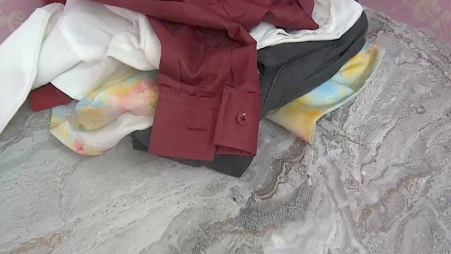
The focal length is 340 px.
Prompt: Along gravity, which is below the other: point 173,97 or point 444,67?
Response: point 444,67

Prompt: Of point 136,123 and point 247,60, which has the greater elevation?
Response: point 247,60

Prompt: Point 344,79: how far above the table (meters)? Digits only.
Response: 0.025

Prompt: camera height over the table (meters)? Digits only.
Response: 0.324

